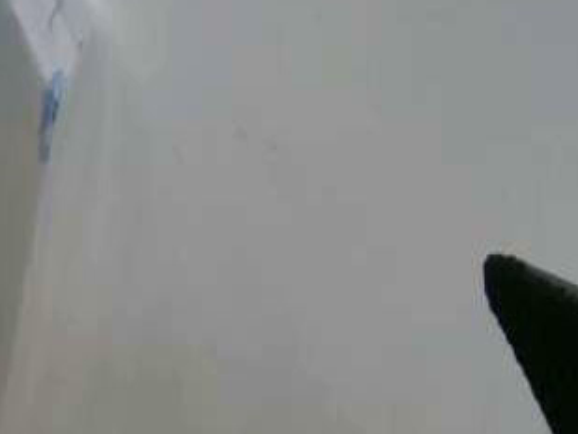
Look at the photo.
The spot at pixel <66, 390> has a depth from the camera of 0.38 m.
A straight line from the spot at pixel <139, 242> to the spot at pixel <66, 390> would be 0.09 m long.
The camera sees the spot at pixel <315, 300> at a depth of 0.35 m.
